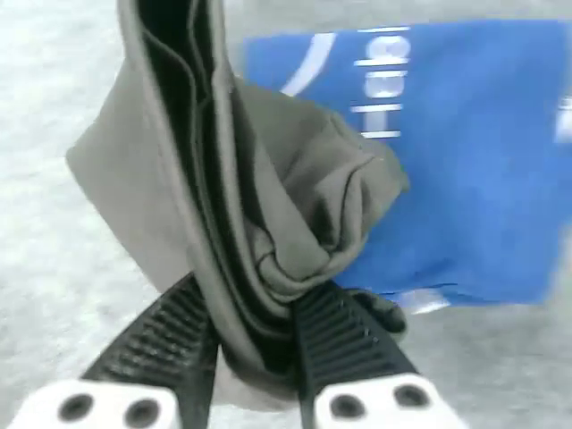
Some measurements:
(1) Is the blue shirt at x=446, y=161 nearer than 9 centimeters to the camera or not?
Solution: No
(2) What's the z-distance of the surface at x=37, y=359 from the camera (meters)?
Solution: ~0.248 meters
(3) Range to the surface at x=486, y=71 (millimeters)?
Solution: ~192 millimeters
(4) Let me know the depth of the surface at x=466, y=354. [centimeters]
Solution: ~23.7 centimeters
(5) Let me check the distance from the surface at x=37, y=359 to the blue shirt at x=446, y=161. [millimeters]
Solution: ~261 millimeters
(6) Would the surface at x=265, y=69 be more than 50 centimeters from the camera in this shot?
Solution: No
